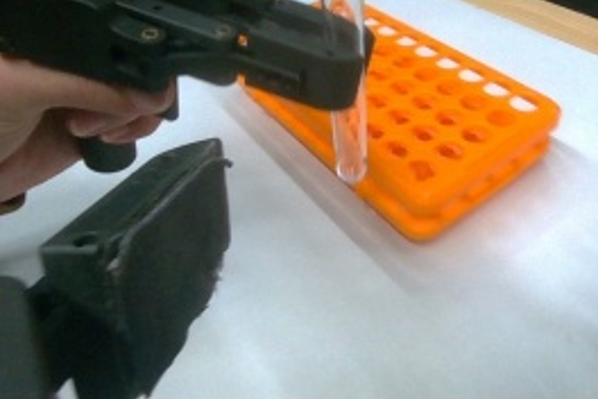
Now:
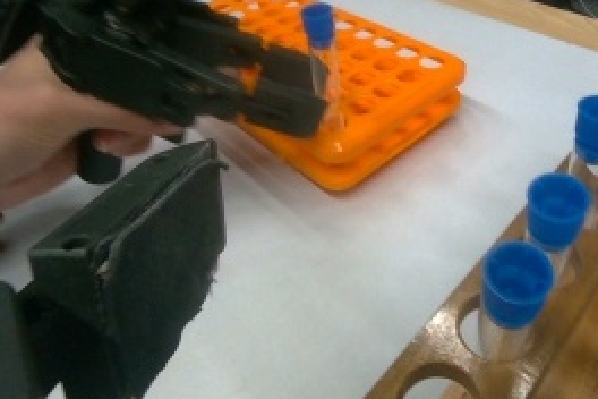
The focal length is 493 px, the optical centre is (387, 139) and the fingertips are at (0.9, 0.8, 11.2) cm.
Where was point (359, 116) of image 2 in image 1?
[449, 163]
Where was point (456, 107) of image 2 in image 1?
[544, 151]
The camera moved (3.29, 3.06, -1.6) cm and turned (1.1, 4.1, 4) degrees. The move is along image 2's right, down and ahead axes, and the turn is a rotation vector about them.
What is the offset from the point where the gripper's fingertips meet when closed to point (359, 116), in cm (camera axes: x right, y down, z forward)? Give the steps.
Match in image 1: (449, 163)
Lens distortion: small
Corrected for the turn = (449, 163) rotated by (-1.1, -4.1, -4) degrees = (415, 169)
Parallax in x = 415 - 359 = 56 px
Pixels from centre = 415 - 387 = 28 px
Depth = (focal length * move right - pixels from centre * move ahead) / parallax = (493 * 3.29 - 28 * (-1.6)) / 56 = (1621.97 - (-44.8)) / 56 = 1666.77 / 56 = 29.8 cm
Right of the camera = (x - centre x) * depth / focal length = (359 - 387) * 29.8 / 493 = -1.7 cm
Down from the camera = (y - centre y) * depth / focal length = (116 - 139) * 29.8 / 493 = -1.4 cm
From the fingertips = (right, down, depth) - fingertips = (-1.7, -1.4, 29.8) - (0.9, 0.8, 11.2) = (-2.6, -2.2, 18.6) cm
Between the fingers? no
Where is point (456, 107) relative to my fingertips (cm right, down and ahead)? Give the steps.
Match in image 1: (544, 151)
Lens distortion: small
Corrected for the turn = (544, 151) rotated by (-1.1, -4.1, -4) degrees = (507, 151)
Parallax in x = 507 - 456 = 51 px
Pixels from centre = 507 - 387 = 120 px
Depth = (focal length * move right - pixels from centre * move ahead) / parallax = (493 * 3.29 - 120 * (-1.6)) / 51 = (1621.97 - (-192)) / 51 = 1813.97 / 51 = 35.6 cm
Right of the camera = (x - centre x) * depth / focal length = (456 - 387) * 35.6 / 493 = 5.0 cm
Down from the camera = (y - centre y) * depth / focal length = (107 - 139) * 35.6 / 493 = -2.3 cm
From the fingertips = (right, down, depth) - fingertips = (5.0, -2.3, 35.6) - (0.9, 0.8, 11.2) = (4.1, -3.1, 24.4) cm
Between the fingers? no
